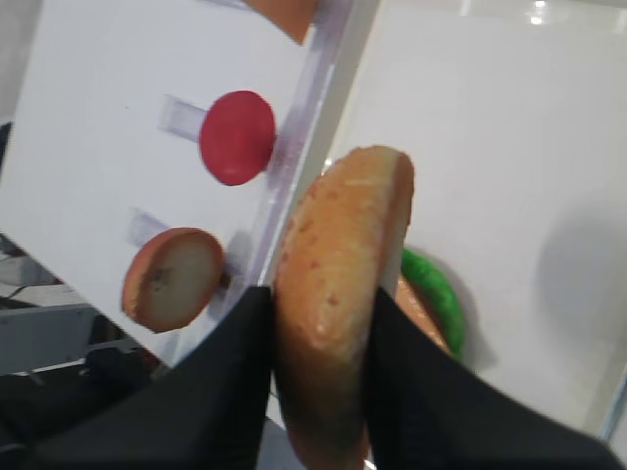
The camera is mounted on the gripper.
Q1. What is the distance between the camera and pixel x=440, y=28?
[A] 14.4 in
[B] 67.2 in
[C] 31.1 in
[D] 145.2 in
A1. [A] 14.4 in

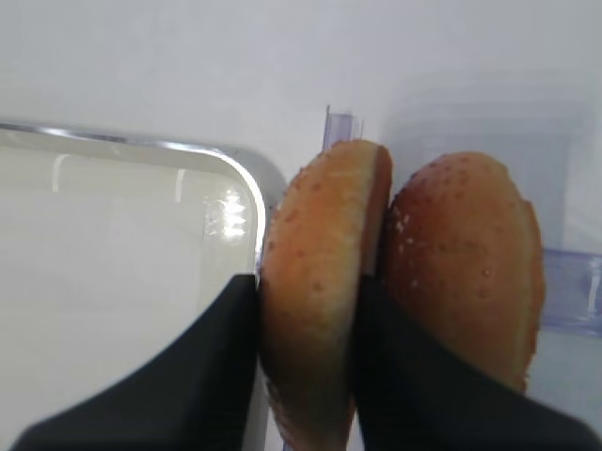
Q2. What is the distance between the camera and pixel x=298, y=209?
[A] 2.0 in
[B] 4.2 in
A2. [B] 4.2 in

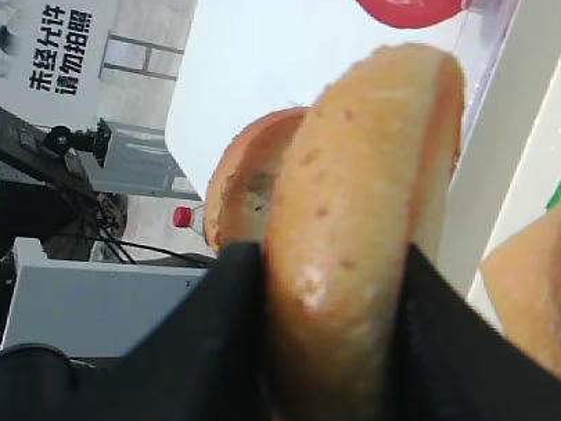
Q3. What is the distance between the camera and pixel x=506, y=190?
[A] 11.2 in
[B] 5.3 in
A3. [A] 11.2 in

